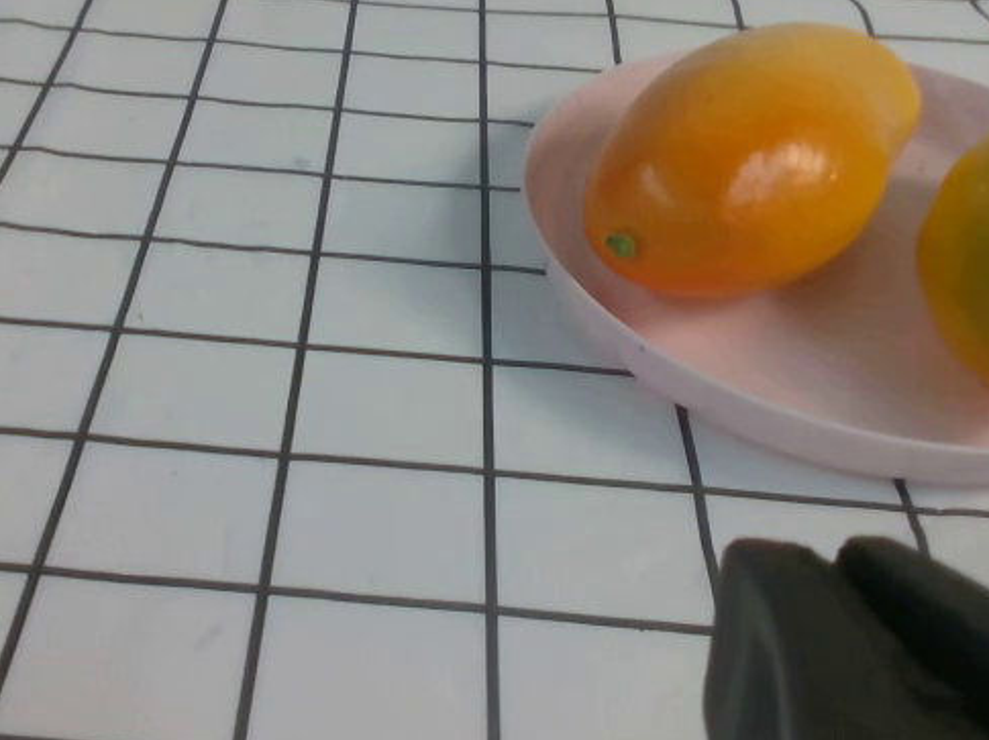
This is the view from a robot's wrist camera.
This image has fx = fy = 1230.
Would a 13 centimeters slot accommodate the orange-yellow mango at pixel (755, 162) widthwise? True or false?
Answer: true
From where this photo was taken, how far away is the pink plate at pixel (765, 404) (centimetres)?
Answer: about 27.8 centimeters
